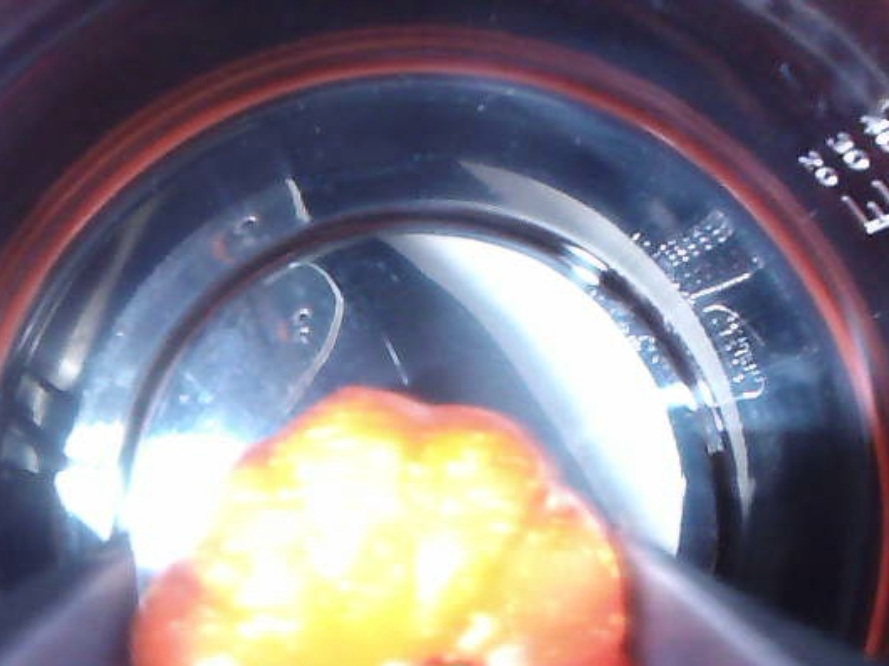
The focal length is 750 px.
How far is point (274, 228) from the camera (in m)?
0.17
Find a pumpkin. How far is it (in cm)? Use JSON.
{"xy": [384, 623], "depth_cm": 9.4}
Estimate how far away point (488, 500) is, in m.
0.10
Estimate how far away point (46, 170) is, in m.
0.13
